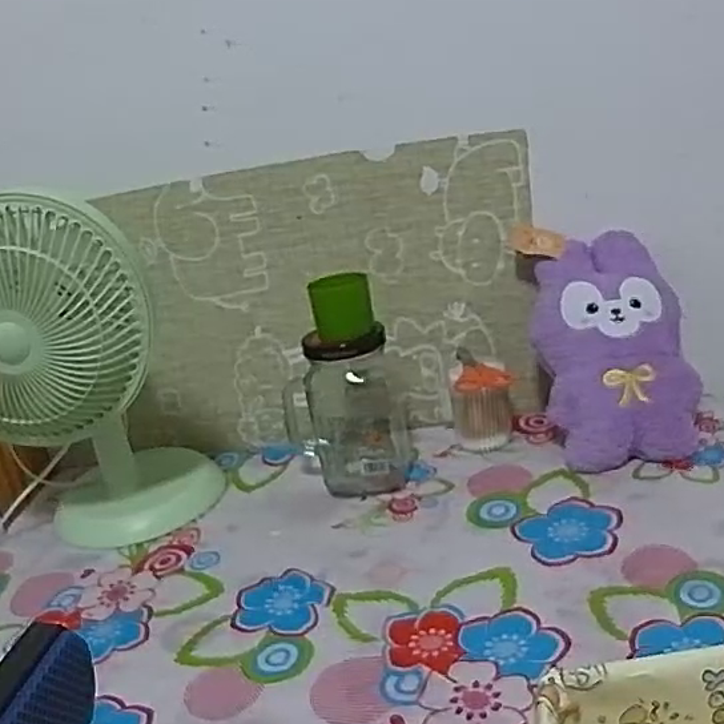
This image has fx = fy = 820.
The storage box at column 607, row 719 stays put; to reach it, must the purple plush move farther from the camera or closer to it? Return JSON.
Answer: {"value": "closer"}
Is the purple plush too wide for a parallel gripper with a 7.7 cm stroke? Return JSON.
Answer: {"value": true}
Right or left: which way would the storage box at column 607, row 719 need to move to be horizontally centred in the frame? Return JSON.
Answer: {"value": "left"}
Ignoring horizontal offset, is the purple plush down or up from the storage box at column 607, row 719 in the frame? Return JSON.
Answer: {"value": "up"}
